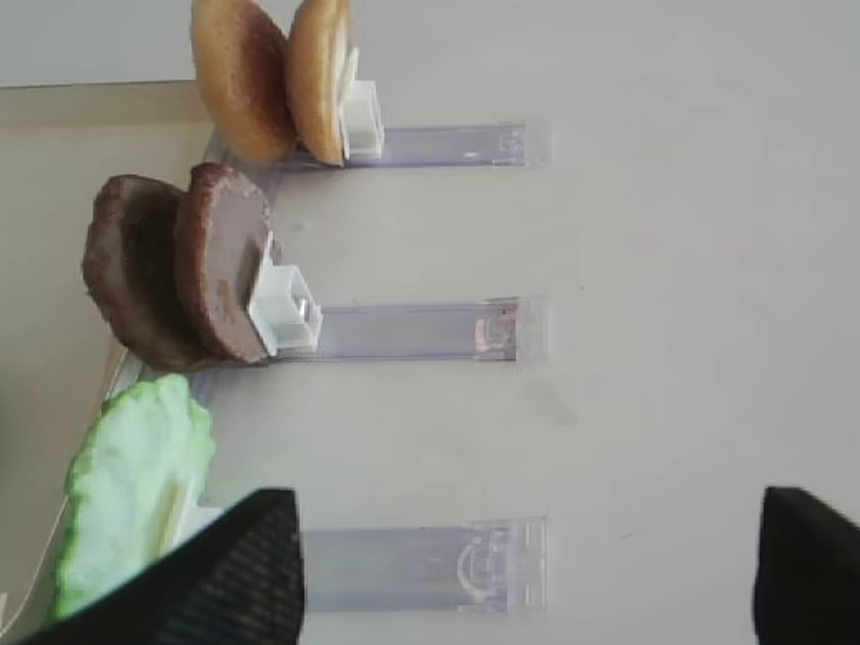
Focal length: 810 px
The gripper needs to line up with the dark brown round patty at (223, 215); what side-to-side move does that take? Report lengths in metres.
About 0.130 metres left, I think.
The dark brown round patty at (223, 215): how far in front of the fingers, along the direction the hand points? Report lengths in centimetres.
About 24.7 centimetres, forward only.
